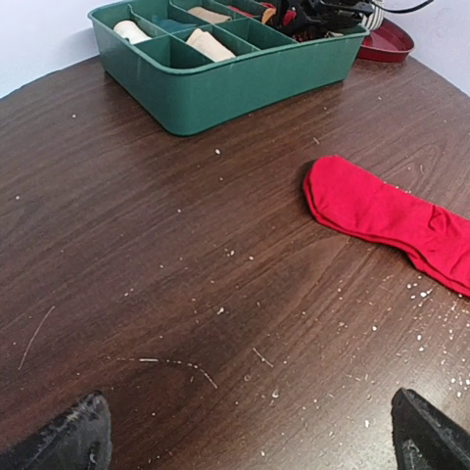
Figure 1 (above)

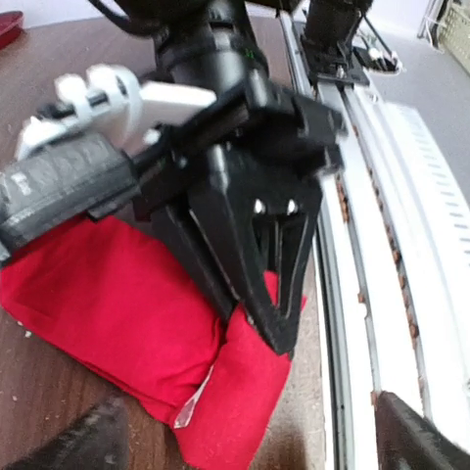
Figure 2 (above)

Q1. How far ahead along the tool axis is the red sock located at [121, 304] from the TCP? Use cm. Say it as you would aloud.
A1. Six centimetres.

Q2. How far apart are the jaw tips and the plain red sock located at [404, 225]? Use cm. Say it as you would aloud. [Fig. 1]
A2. Twenty-three centimetres.

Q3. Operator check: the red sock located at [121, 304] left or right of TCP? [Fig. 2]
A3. Left.

